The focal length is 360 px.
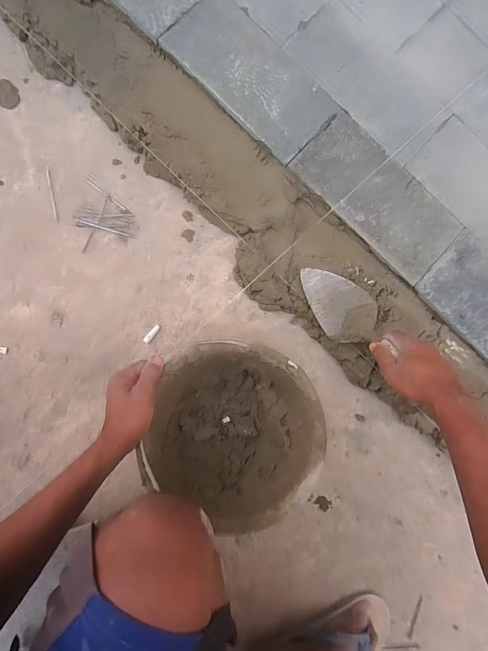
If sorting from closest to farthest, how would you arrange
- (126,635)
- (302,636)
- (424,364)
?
(126,635), (424,364), (302,636)

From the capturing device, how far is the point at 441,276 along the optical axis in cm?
62.3

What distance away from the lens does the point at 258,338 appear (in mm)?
653

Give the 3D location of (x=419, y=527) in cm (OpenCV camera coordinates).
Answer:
(32.8, 37.8, 66.3)

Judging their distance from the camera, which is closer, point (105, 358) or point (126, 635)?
point (126, 635)

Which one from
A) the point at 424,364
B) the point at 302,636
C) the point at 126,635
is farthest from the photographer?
the point at 302,636

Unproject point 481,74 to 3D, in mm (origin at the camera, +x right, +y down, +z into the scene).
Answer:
(444, -469, 663)

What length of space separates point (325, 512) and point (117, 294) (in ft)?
1.786

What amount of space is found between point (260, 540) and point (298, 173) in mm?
652

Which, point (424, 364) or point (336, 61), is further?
point (336, 61)

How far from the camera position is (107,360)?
0.622 metres

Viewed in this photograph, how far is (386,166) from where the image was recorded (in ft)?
2.055

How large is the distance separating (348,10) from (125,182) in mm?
513

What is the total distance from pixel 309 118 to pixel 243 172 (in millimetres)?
148

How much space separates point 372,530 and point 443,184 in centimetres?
64.4

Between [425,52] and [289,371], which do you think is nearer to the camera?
[289,371]

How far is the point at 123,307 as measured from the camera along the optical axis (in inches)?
24.86

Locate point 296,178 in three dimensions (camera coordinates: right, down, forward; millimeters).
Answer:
(93, -260, 628)

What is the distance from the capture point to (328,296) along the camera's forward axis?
59.4cm

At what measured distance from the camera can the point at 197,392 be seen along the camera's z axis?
23.52 inches

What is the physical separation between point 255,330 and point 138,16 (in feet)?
1.861

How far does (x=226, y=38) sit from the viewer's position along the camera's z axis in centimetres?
61.3

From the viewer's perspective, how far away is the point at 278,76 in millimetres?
621
